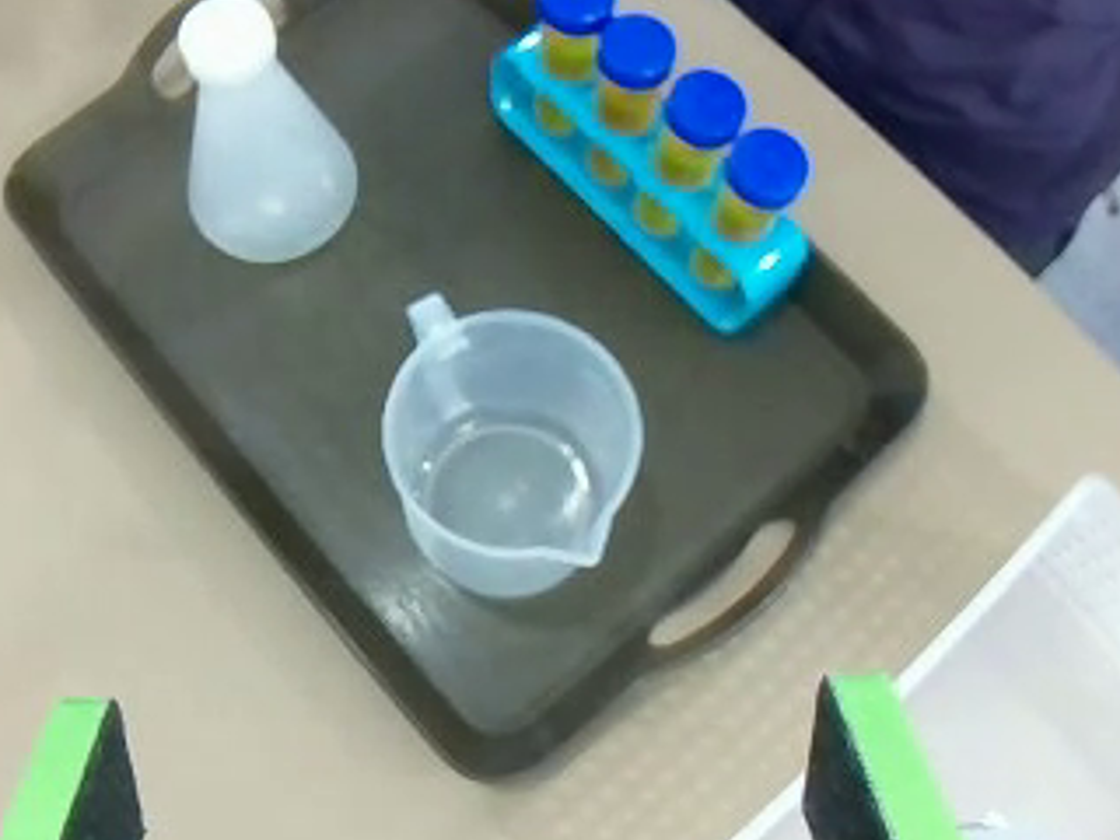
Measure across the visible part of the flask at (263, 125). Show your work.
Actual size ≈ 6.2 cm
Edge pixels: (194, 132), (330, 120)
Size in the image = sqrt((330 - 194)^2 + (132 - 120)^2) = 137 px
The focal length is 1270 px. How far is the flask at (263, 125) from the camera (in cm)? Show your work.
Distance = focal length * actual size / size in the image = 1270 * 6.2 / 137 = 57.5 cm
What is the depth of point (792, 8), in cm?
73.3
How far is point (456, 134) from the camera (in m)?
0.642
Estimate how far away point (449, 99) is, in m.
0.651
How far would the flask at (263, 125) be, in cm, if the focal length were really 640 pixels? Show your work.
Distance = focal length * actual size / size in the image = 640 * 6.2 / 137 = 29.0 cm
